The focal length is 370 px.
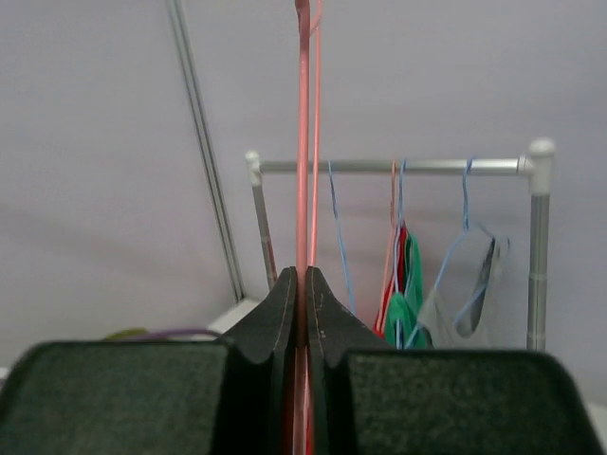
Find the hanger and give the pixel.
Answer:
[301,143]

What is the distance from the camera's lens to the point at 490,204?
0.700 m

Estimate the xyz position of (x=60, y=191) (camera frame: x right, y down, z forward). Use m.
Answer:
(-0.530, -0.088, 0.795)

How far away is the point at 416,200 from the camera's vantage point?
78.3 centimetres

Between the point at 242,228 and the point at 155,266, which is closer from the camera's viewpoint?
the point at 155,266

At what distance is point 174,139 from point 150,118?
8.7 centimetres

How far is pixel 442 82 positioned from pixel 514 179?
0.719 ft

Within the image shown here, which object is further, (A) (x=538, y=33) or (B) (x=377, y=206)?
(B) (x=377, y=206)

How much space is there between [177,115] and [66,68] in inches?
11.06

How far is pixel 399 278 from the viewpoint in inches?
25.91

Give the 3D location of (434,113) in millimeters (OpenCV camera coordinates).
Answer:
(248, -227, 703)

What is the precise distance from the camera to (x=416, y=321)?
1.472 feet

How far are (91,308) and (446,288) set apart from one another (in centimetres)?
82.8

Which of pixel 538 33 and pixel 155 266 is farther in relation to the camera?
pixel 155 266

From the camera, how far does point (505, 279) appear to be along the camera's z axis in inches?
28.96

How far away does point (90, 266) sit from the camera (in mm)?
865

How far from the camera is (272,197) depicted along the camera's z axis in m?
1.026

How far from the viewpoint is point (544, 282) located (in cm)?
49.0
